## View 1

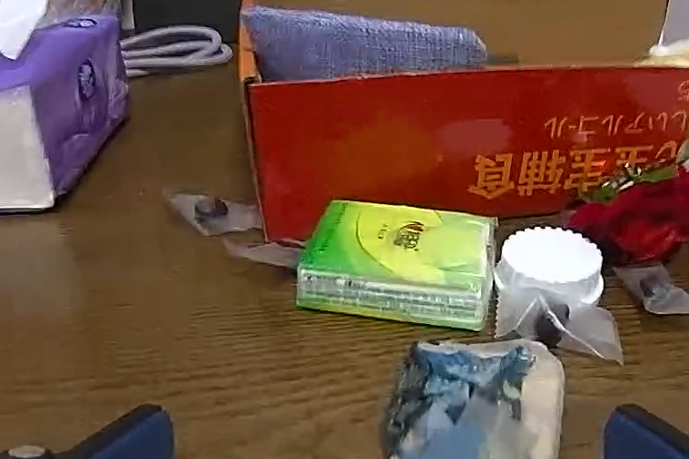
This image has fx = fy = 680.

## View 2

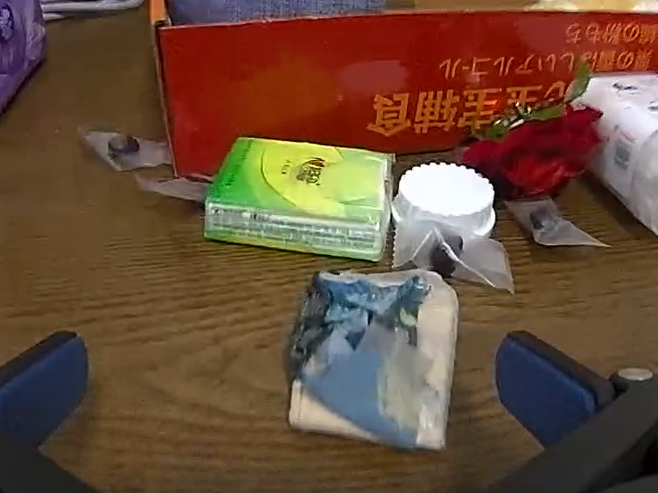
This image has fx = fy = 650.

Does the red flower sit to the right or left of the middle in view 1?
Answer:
right
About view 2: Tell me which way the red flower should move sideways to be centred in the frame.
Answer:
left
